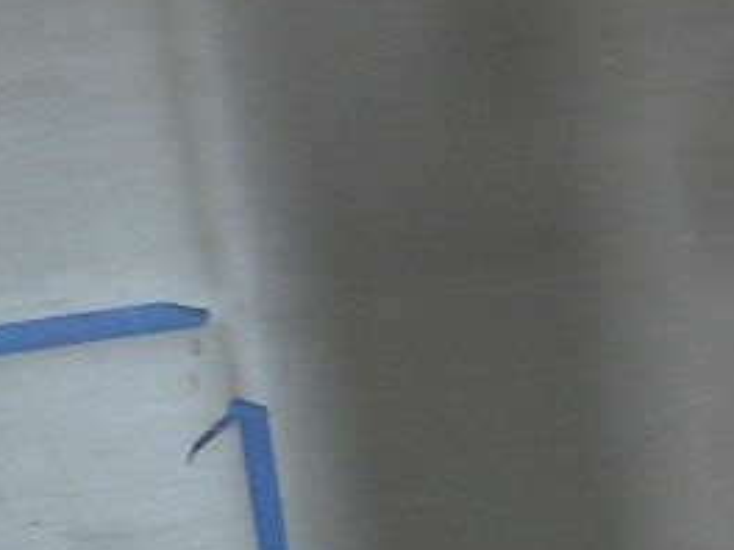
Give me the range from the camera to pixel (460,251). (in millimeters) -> roughly 417 mm
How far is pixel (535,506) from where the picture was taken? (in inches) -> roughly 17.2 in
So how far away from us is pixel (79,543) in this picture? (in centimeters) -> roughly 43.8 cm
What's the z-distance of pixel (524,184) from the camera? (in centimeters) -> roughly 41.2 cm
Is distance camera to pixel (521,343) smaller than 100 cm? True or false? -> true
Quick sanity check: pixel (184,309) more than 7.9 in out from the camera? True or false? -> true
